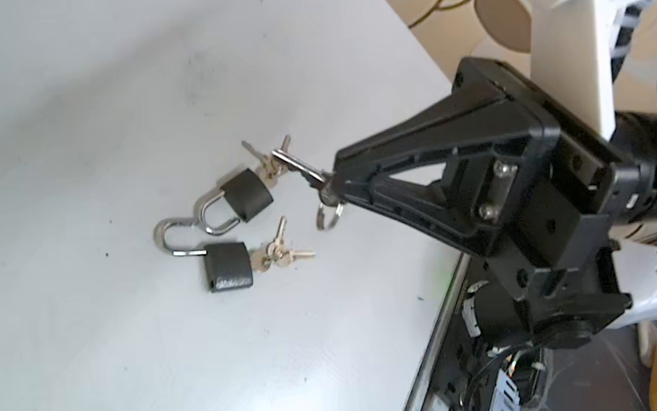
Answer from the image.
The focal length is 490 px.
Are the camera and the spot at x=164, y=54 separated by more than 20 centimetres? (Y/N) Y
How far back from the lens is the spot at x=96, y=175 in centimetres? 33.8 centimetres
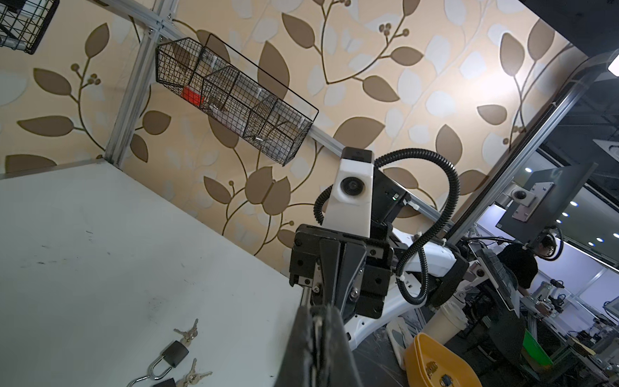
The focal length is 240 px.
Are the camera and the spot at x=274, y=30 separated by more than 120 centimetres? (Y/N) N
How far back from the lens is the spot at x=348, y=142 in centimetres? 69.1 centimetres
